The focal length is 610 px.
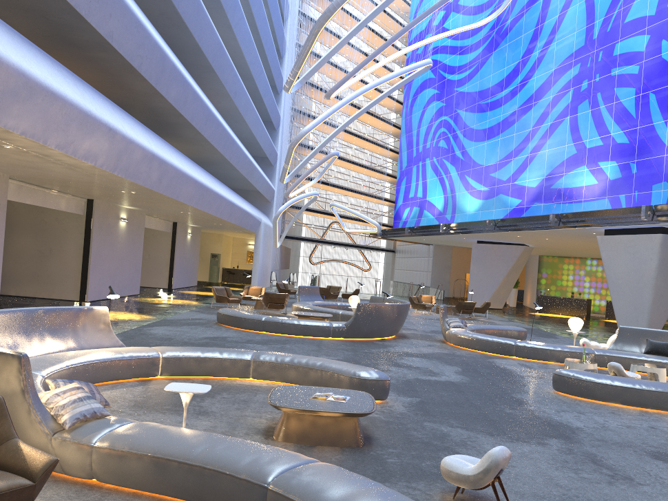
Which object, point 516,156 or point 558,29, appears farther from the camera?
point 516,156

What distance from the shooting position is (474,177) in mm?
35129

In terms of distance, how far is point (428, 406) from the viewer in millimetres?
8521

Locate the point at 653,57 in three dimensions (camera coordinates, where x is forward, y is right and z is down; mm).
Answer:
(23234, 12004, -7259)

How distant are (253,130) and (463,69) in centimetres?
1398

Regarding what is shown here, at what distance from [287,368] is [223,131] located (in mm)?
15802

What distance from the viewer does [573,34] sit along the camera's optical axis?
2787 centimetres

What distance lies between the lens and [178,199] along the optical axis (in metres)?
18.5

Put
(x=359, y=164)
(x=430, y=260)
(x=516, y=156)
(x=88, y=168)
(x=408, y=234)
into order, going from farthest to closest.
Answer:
(x=359, y=164) → (x=430, y=260) → (x=408, y=234) → (x=516, y=156) → (x=88, y=168)

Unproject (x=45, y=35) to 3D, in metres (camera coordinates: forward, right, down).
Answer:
(14.47, -6.78, -5.06)

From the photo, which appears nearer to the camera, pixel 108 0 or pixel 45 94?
pixel 45 94

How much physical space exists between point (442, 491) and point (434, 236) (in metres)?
34.5

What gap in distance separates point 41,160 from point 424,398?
856cm

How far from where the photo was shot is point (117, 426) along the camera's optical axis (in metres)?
4.96

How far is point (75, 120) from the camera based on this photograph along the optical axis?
34.4ft

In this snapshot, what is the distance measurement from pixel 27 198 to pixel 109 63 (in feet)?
14.0

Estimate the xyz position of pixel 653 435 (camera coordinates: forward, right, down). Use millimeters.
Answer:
(7883, 4152, 2400)

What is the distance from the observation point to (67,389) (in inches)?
198

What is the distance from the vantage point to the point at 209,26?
19646 mm

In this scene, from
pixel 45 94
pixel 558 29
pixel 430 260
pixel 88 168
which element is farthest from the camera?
pixel 430 260

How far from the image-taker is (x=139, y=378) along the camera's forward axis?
8.66 meters

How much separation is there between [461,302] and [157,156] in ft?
52.1

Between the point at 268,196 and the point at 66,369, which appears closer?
the point at 66,369
